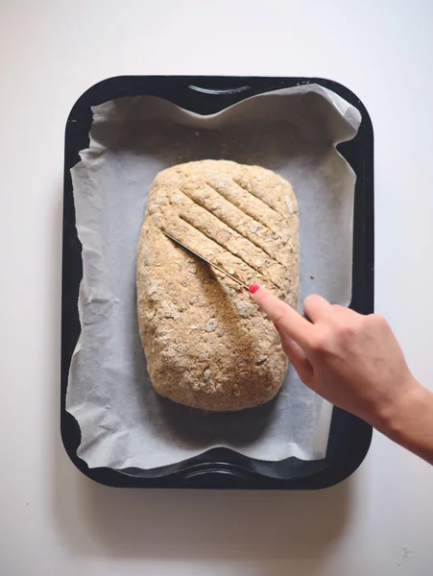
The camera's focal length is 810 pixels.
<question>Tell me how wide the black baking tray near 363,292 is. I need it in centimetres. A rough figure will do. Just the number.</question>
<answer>29</answer>
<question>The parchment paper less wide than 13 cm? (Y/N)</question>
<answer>N</answer>
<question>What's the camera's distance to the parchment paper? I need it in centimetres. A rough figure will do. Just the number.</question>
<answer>79</answer>
